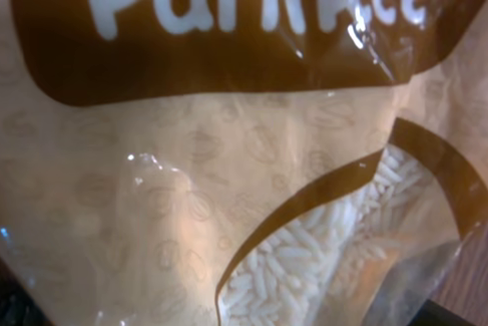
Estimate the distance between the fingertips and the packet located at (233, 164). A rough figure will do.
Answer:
0.06 metres.
